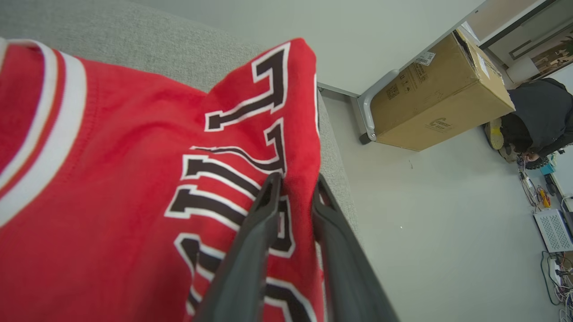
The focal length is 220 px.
Q: How far does pixel (292, 14) lie from the point of view of this shot in centimeters? Reply in plain English.
A: Pixel (292, 14) sits 49.1 cm from the camera.
Q: How far away does pixel (115, 42) sit from the point where this was shot in centimeters? Reply in plain English.
A: The range from the camera to pixel (115, 42) is 16.0 cm.
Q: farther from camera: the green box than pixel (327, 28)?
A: I'd need a view that shows the green box, and this one doesn't.
Q: Check whether the camera can see a brown cardboard box.
A: Yes
